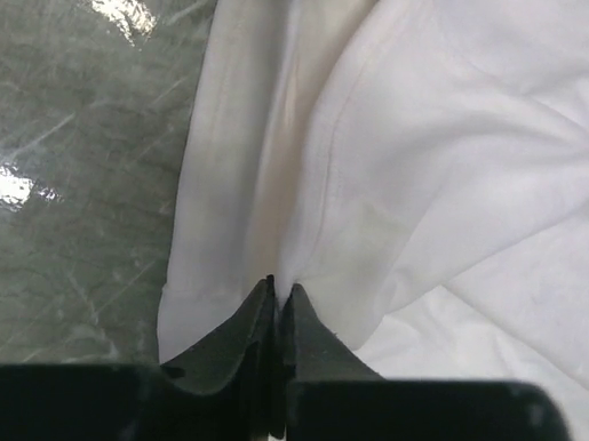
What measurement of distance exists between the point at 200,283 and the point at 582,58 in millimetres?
232

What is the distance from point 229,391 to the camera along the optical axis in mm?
60

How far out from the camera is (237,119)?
188mm

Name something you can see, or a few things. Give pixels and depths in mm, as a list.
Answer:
- white cloth [313,167]: 187 mm

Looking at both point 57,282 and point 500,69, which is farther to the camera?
point 500,69

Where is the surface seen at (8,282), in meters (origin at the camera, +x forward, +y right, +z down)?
(0.172, -0.110, 0.024)

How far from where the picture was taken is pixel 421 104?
211 mm

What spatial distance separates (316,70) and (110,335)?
145mm

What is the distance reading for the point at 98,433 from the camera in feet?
0.101

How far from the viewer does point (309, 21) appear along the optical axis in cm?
18.6

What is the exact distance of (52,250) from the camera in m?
0.175

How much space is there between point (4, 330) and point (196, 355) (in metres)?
0.134

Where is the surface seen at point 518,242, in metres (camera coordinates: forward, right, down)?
(0.265, 0.134, 0.013)

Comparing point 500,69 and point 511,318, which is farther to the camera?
point 511,318

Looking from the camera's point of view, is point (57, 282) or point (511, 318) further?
point (511, 318)

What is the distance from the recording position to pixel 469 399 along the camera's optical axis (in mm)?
32

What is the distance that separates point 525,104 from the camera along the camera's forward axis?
22.8 centimetres

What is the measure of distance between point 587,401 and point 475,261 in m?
0.230
